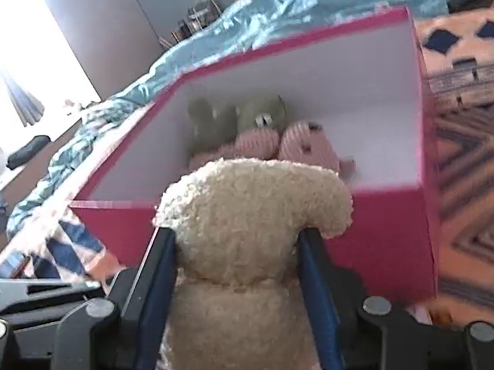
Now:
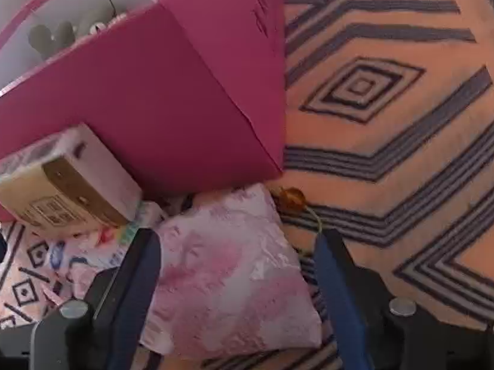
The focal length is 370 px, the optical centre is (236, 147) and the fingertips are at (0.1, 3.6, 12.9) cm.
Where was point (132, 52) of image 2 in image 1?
[385, 211]
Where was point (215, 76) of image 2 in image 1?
[431, 235]
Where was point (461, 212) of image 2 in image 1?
out of view
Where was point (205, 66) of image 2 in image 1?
[429, 228]
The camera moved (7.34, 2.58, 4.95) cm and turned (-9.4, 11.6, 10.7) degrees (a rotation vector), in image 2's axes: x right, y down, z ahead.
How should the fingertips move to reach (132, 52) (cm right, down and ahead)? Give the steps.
Match in image 1: (385, 211)
Lens distortion: too large to triangulate
Depth ~ 12.6 cm
Right of the camera ~ -3.7 cm
Down from the camera ~ -3.4 cm
From the fingertips = (right, down, depth) - fingertips = (-3.7, -3.4, 12.6) - (0.1, 3.6, 12.9) = (-3.8, -7.0, -0.3) cm
Would closing now pinch that exact spot? no
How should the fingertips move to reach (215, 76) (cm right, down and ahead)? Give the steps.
Match in image 1: (431, 235)
Lens distortion: too large to triangulate
Depth ~ 13.3 cm
Right of the camera = (x - centre x) * depth / focal length = (215 - 236) * 13.3 / 370 = -0.8 cm
Down from the camera = (y - centre y) * depth / focal length = (76 - 147) * 13.3 / 370 = -2.6 cm
From the fingertips = (right, down, depth) - fingertips = (-0.8, -2.6, 13.3) - (0.1, 3.6, 12.9) = (-0.9, -6.2, 0.4) cm
Would closing now pinch that exact spot? no
